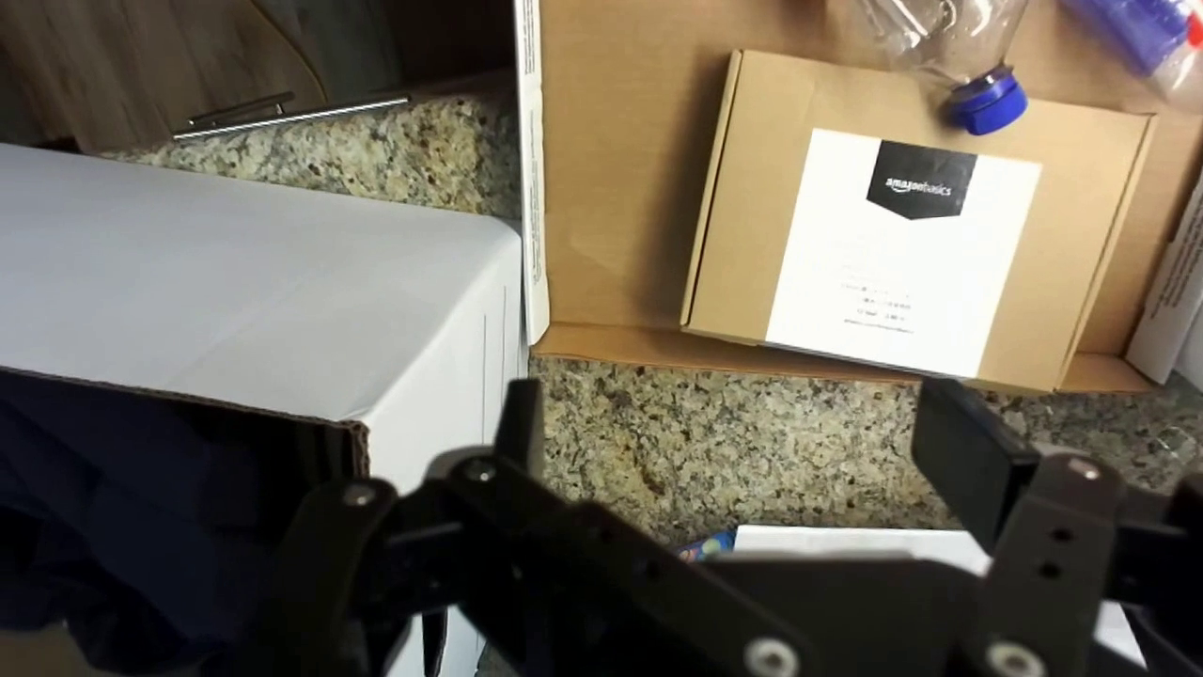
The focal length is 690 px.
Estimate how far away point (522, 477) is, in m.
0.114
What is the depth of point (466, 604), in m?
0.116
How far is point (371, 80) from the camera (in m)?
1.201
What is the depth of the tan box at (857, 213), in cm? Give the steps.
Actual span ≈ 22.5 cm
Endpoints: (705, 188), (1109, 256)
Apparent span = √((1109 - 705)² + (256 - 188)²) = 410 px
Distance = focal length · actual span / apparent span = 690 · 22.5 / 410 = 37.9 cm
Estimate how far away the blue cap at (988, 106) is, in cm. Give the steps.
Actual span ≈ 2.9 cm
Endpoints: (975, 80), (999, 129)
Apparent span = √((999 - 975)² + (129 - 80)²) = 55 px
Distance = focal length · actual span / apparent span = 690 · 2.9 / 55 = 36.4 cm
